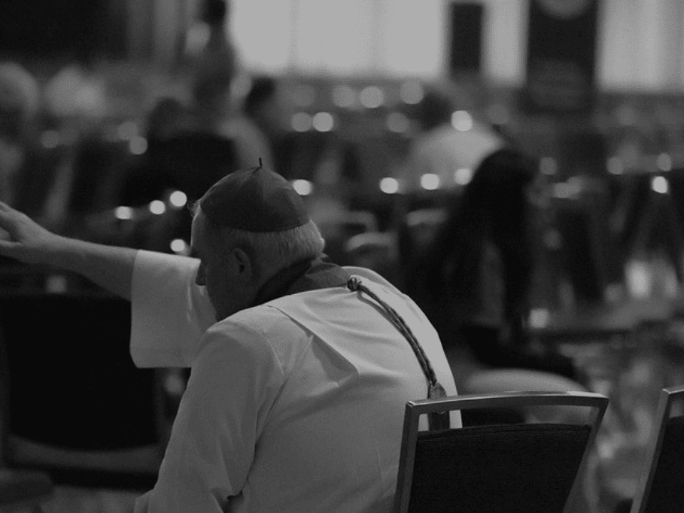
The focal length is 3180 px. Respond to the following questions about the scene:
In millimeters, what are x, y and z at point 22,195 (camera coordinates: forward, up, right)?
(14379, 277, -1447)

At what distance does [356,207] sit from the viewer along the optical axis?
12.6 meters

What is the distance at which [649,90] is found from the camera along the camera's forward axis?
34.7 metres

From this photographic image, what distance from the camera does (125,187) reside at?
11.8 metres

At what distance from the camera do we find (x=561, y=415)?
8.95 m

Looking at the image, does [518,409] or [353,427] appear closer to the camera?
[353,427]

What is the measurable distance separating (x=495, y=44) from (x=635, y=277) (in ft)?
63.8

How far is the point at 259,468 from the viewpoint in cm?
477

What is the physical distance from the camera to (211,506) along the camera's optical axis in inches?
184

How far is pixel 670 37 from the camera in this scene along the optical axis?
116ft

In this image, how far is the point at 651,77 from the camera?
116ft

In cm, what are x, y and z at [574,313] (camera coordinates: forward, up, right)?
(1129, -20, 83)

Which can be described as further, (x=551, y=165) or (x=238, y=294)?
(x=551, y=165)

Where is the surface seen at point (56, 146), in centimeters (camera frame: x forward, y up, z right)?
(1616, 56, -145)

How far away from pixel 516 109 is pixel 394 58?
1.43 m

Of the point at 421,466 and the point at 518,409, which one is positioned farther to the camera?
the point at 518,409

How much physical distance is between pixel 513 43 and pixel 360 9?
277 centimetres

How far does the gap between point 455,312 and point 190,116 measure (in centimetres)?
554

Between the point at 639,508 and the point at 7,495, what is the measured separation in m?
1.95

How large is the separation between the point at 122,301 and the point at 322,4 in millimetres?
22426

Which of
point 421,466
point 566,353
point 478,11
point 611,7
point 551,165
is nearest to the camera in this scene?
point 421,466

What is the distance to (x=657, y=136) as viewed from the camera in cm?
2936

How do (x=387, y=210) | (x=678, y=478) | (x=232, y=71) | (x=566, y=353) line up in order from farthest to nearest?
(x=232, y=71)
(x=387, y=210)
(x=566, y=353)
(x=678, y=478)
